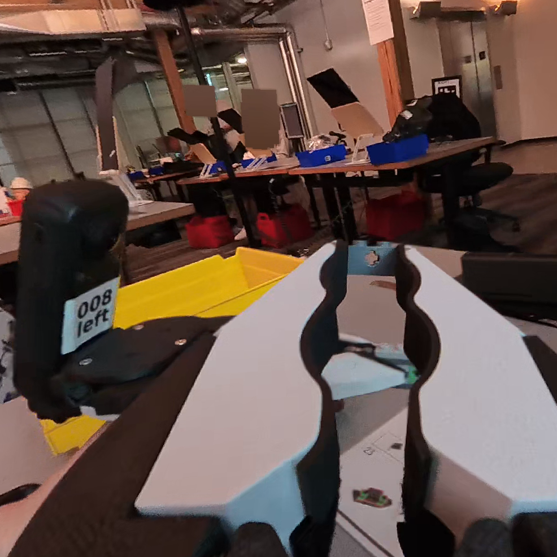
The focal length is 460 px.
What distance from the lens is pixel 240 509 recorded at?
6.6 cm

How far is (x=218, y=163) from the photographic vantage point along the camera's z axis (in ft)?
16.22

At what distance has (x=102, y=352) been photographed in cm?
25.0

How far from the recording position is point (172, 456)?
7.6 cm

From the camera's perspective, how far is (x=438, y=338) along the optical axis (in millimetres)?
88

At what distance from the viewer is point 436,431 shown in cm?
7.0

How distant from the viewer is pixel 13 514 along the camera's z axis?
27.6 centimetres

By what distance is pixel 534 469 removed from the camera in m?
0.06

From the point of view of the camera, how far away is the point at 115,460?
0.252ft
